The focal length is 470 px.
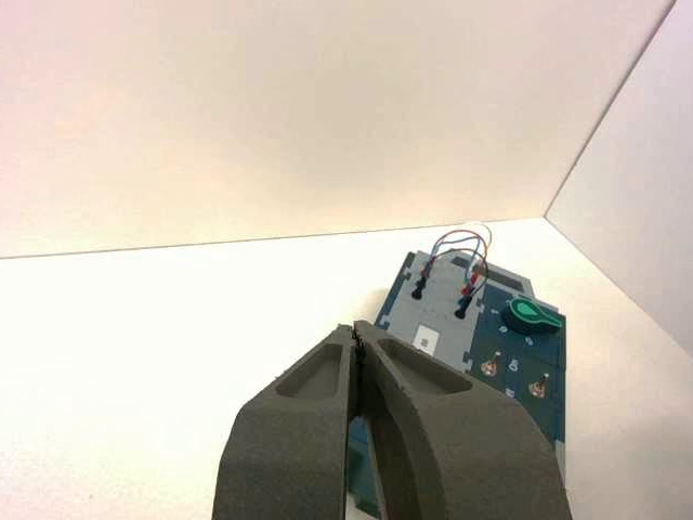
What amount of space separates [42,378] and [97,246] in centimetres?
20.9

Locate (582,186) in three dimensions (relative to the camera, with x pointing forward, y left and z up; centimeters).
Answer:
(90.8, -44.4, 13.8)

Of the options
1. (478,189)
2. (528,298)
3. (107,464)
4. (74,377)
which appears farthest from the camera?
(478,189)

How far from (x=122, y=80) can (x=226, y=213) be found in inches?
9.00

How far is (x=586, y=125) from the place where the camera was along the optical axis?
0.852 meters

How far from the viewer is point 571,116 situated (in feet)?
2.696

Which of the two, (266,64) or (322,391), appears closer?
(322,391)

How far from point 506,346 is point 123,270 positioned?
19.46 inches

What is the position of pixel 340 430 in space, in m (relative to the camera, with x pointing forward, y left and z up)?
(0.076, 0.001, -0.028)

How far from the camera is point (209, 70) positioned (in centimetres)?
52.4

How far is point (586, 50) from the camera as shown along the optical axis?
0.731m

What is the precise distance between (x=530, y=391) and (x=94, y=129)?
0.562 meters

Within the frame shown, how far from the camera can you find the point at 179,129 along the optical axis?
557mm

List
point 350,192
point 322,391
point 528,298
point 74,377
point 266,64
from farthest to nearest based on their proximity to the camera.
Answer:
point 350,192, point 528,298, point 266,64, point 74,377, point 322,391

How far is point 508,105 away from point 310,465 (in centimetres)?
77.1

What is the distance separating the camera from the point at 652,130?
777mm

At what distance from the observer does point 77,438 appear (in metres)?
0.436

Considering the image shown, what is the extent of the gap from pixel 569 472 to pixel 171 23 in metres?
0.659

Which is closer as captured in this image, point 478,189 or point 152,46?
point 152,46

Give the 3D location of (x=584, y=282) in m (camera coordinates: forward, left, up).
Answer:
(0.855, -0.423, -0.040)

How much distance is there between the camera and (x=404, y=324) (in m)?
0.544

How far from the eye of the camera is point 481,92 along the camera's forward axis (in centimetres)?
70.4

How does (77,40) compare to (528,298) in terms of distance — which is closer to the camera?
(77,40)
